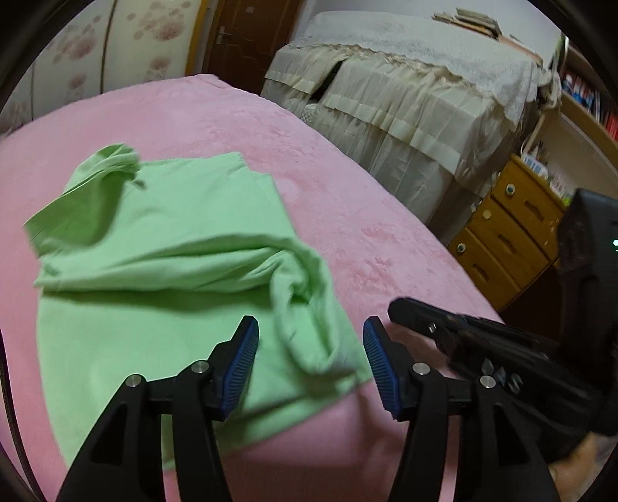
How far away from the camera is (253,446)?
93mm

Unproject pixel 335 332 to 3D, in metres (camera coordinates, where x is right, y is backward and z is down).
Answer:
(0.014, -0.116, 0.036)

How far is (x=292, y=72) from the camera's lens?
3.402 feet

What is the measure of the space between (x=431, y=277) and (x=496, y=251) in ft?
2.161

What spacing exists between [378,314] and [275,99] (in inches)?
59.38

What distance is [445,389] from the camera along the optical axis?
61 mm

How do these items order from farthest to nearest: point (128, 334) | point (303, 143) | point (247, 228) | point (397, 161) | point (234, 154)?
point (397, 161) > point (303, 143) > point (234, 154) > point (247, 228) > point (128, 334)

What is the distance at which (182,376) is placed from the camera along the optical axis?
6.7 cm

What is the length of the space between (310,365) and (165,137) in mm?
362

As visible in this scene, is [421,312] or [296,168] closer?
[421,312]

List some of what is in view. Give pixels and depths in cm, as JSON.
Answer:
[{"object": "cream cover", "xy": [406, 89], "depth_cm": 63.2}, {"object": "pink bed", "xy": [347, 200], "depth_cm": 26.8}, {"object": "light green garment", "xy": [162, 247], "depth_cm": 11.9}]

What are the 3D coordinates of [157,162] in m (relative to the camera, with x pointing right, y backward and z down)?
(-0.171, -0.213, -0.112)

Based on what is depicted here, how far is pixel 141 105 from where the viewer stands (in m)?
0.401

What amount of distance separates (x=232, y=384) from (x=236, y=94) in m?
0.725

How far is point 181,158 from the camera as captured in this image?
0.229 metres

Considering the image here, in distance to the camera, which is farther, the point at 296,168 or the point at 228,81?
the point at 228,81

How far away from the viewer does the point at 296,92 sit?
1.021 m

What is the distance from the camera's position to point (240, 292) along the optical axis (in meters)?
0.150
